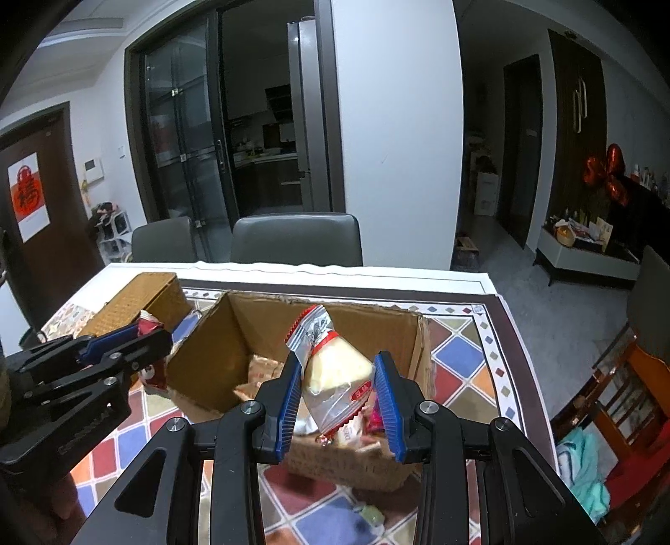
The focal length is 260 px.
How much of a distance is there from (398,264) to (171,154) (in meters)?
1.723

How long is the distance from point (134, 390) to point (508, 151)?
3538 mm

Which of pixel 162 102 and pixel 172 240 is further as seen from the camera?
pixel 162 102

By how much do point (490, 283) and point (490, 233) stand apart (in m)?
2.465

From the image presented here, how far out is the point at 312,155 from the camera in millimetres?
1356

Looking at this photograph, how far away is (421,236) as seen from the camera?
1.314 metres

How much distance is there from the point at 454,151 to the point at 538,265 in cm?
165.3

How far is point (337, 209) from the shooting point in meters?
1.313

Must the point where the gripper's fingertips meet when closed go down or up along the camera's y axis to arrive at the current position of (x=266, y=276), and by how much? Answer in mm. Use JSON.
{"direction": "up", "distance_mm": 67}

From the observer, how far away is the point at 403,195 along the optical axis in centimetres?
120.6

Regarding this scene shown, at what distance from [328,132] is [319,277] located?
2.884 ft

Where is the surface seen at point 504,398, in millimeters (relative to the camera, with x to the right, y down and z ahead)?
(238, 157, 292)

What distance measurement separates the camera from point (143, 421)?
28.0cm

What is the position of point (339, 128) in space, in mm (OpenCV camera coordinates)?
(4, -761, 1064)

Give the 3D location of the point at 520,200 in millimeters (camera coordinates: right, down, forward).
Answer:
(1983, -963, 2192)

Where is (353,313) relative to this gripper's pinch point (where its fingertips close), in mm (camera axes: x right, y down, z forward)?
(13, -12, 132)

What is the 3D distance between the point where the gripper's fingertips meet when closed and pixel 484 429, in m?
0.079

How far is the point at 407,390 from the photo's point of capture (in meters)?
0.086

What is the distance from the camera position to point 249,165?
3.083m

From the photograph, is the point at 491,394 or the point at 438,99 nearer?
the point at 491,394

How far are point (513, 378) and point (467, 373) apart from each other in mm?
79

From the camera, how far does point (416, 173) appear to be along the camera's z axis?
112.7 cm

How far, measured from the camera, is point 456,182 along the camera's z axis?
1.109 m

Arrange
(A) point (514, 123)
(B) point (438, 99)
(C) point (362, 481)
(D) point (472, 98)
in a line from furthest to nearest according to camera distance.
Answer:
(D) point (472, 98), (A) point (514, 123), (B) point (438, 99), (C) point (362, 481)

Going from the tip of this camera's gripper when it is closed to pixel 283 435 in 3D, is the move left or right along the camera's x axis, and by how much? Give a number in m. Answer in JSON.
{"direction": "left", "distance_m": 0.018}

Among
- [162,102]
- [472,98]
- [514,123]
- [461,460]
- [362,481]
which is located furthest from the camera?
[472,98]

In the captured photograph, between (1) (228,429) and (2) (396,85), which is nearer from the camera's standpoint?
(1) (228,429)
